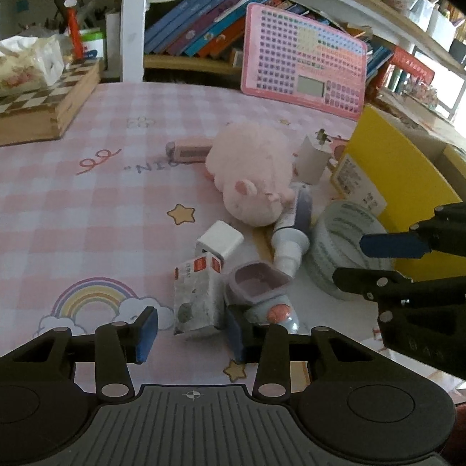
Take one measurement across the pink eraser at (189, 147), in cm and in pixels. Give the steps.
Actual span ≈ 2.9 cm
Opposite edges: (189, 137), (190, 163)
Apparent span = √((190 − 189)² + (163 − 137)²) = 26 px
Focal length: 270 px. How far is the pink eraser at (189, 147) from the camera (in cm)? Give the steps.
Depth = focal length × actual span ÷ apparent span = 270 × 2.9 ÷ 26 = 30.1 cm
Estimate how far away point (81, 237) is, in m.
0.22
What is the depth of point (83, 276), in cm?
19.5
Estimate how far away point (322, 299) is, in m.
0.21
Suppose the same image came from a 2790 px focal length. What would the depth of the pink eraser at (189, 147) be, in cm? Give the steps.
Depth = focal length × actual span ÷ apparent span = 2790 × 2.9 ÷ 26 = 311.2 cm
